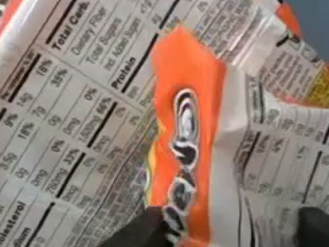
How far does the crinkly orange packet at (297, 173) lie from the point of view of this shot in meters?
Roughly 0.099 m.
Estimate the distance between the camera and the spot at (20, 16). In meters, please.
Roughly 0.104 m.
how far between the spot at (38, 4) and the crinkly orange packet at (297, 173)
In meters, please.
Roughly 0.072 m.
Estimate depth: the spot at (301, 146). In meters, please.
Roughly 0.099 m.
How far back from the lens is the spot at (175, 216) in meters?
Roughly 0.095 m.
